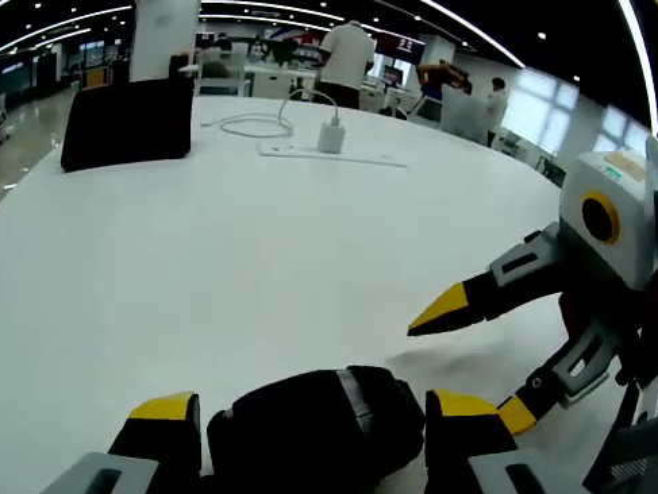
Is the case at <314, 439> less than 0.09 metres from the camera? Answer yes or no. yes
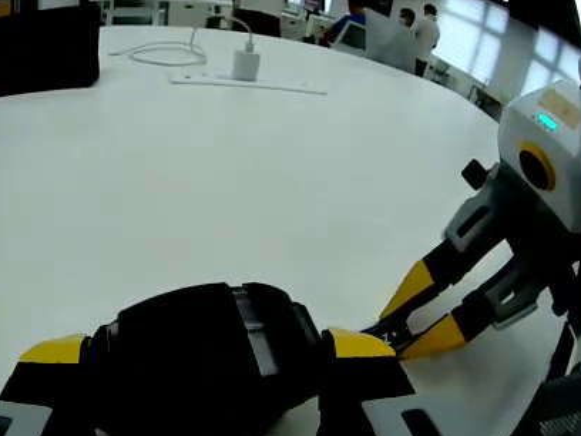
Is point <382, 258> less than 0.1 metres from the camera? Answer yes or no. no
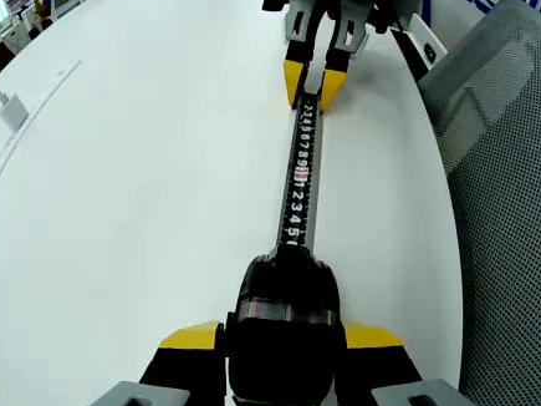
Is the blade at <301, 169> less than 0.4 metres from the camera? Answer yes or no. yes
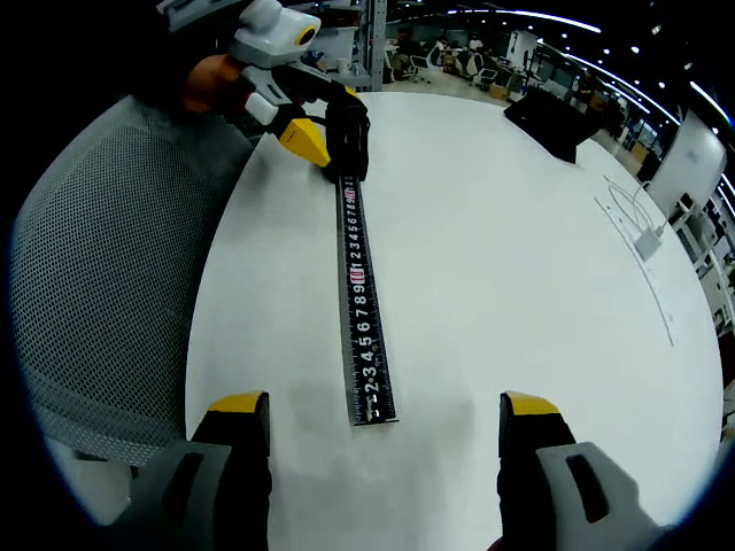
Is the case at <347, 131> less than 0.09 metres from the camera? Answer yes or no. no
